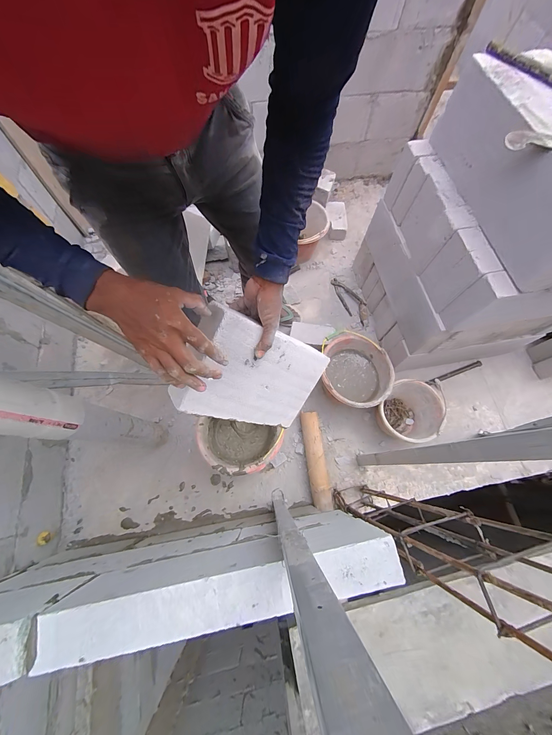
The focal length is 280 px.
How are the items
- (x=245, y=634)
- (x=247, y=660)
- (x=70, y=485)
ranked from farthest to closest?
(x=245, y=634)
(x=247, y=660)
(x=70, y=485)

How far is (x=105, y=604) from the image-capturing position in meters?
0.441

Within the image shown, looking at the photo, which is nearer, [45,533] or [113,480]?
[45,533]

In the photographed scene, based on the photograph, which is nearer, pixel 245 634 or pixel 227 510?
pixel 227 510

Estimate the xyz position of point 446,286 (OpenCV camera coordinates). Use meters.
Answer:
(0.516, -0.245, 0.833)

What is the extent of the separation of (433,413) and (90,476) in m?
1.302

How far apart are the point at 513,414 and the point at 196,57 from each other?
148.2 cm

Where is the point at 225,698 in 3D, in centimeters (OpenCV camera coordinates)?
(-23.6, 154.8, 128.4)

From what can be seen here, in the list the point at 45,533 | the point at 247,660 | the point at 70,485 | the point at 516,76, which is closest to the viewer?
the point at 516,76

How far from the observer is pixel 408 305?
1.010 m

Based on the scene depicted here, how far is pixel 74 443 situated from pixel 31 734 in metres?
0.762

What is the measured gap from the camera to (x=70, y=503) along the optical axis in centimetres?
98.5

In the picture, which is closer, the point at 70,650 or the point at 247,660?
the point at 70,650

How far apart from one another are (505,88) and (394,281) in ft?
1.791

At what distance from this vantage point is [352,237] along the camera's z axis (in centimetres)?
148.6

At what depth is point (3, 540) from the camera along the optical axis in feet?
2.436

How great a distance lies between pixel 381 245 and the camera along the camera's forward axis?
3.729 feet

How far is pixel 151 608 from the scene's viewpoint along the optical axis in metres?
0.439

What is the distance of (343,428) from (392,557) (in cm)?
65.5

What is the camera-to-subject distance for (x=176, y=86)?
0.222m

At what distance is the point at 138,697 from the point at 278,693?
601 mm

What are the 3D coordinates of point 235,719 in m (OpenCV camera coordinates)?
(-0.171, 1.500, 1.171)

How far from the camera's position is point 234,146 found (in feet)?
1.662
